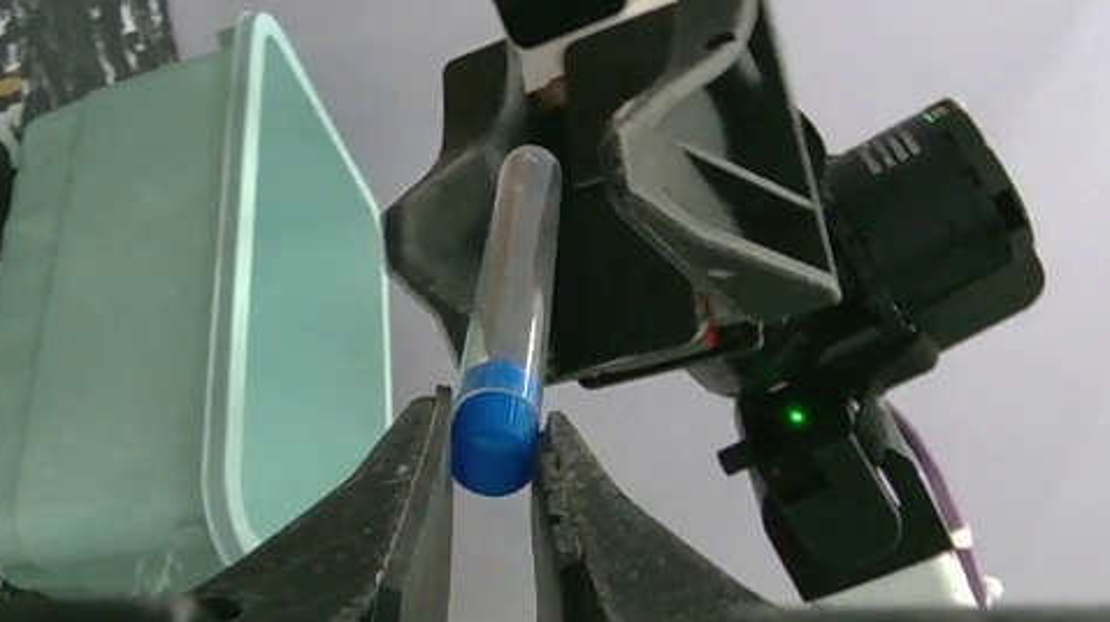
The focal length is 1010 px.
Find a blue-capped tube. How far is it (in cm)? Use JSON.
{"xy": [498, 404], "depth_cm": 13.7}
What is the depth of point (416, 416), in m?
0.139
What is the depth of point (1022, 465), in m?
0.733
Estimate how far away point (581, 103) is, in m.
0.283
